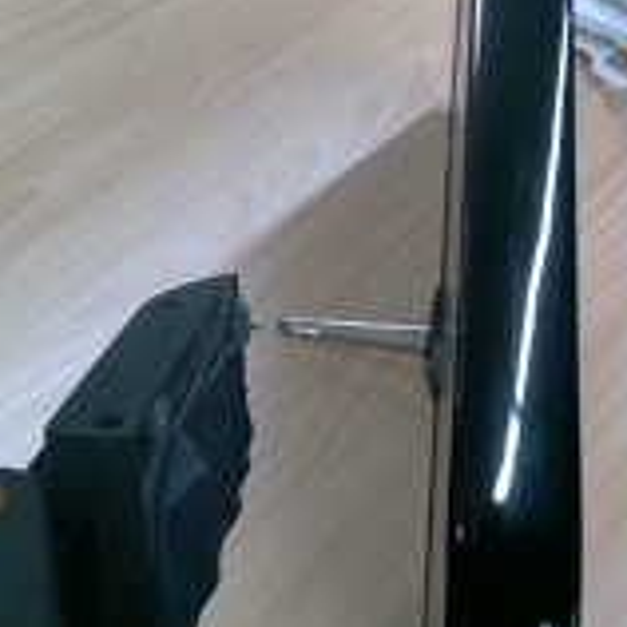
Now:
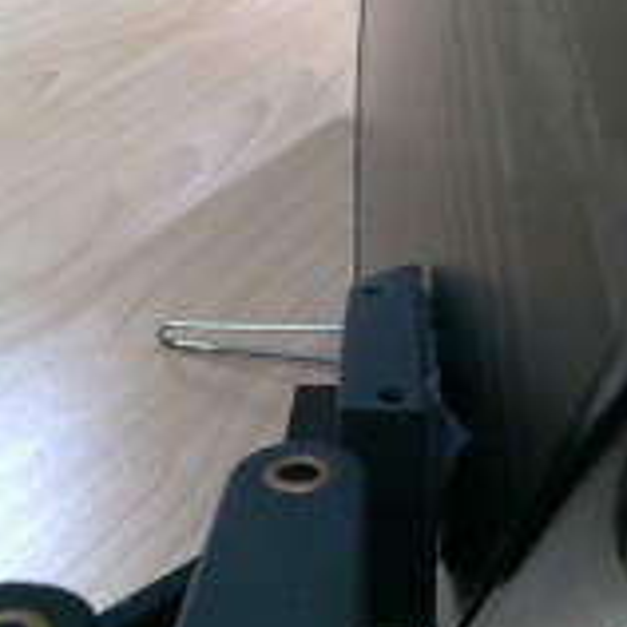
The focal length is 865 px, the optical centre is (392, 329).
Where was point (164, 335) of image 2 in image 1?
[283, 323]
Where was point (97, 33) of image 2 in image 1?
[237, 36]
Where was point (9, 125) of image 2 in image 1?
[164, 130]
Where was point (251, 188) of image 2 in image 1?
[362, 185]
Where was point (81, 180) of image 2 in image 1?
[221, 181]
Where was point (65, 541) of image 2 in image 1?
hidden
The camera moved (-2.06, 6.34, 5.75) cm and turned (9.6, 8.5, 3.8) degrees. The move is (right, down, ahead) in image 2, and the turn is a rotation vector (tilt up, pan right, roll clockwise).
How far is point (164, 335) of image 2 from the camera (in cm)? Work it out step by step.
In image 1: (283, 323)
Lens distortion: small
Without the rotation = (283, 323) rotated by (-9.6, -8.5, -3.8) degrees = (151, 483)
Shift in y = 483 - 335 = 148 px
Pixels from centre = 483 - 329 = 154 px
Depth = (focal length * move down - pixels from centre * move ahead) / shift = (865 * 6.34 - 154 * 5.75) / 148 = (5484.1 - 885.5) / 148 = 4598.6 / 148 = 31.1 cm
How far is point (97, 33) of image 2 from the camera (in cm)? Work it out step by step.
In image 1: (237, 36)
Lens distortion: small
Without the rotation = (237, 36) rotated by (-9.6, -8.5, -3.8) degrees = (94, 197)
Shift in y = 197 - 33 = 164 px
Pixels from centre = 197 - 329 = -132 px
Depth = (focal length * move down - pixels from centre * move ahead) / shift = (865 * 6.34 - (-132) * 5.75) / 164 = (5484.1 - (-759)) / 164 = 6243.1 / 164 = 38.1 cm
